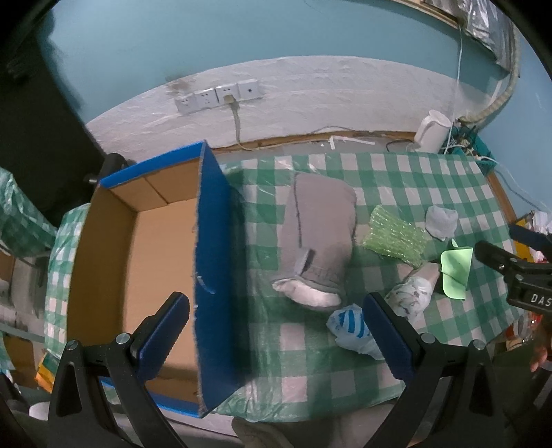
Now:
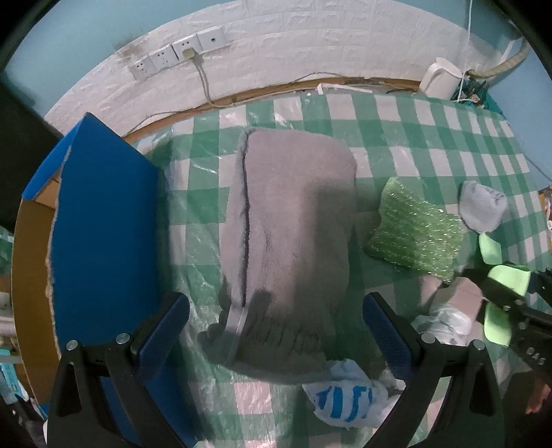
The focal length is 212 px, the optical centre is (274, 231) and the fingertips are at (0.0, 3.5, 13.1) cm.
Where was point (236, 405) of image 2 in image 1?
[280, 344]
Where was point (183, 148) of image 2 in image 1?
[251, 178]
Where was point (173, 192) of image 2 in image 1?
[247, 203]
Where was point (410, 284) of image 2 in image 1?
[390, 266]
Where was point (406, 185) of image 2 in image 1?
[387, 210]
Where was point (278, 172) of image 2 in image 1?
[314, 197]
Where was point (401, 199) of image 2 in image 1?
[383, 217]
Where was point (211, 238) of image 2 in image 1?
[272, 232]
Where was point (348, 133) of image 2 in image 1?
[353, 178]
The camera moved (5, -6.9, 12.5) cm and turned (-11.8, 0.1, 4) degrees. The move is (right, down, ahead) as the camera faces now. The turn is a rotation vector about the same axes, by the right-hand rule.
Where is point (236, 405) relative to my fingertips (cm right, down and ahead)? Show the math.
Match in image 1: (280, 344)
Lens distortion: too large to triangulate
Estimated depth ≈ 14.3 cm
Right of the camera ≈ -3.5 cm
Down from the camera ≈ 15.9 cm
Offset = (right, down, depth) - fingertips = (-3.5, 15.9, 14.3) - (0.0, 3.5, 13.1) = (-3.5, 12.4, 1.2) cm
Would the fingertips close on that exact spot? no
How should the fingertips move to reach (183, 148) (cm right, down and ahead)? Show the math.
Match in image 1: (251, 178)
Lens distortion: too large to triangulate
Estimated depth ≈ 19.6 cm
Right of the camera ≈ -9.6 cm
Down from the camera ≈ -8.8 cm
Offset = (right, down, depth) - fingertips = (-9.6, -8.8, 19.6) - (0.0, 3.5, 13.1) = (-9.6, -12.3, 6.5) cm
Would the fingertips close on that exact spot? no
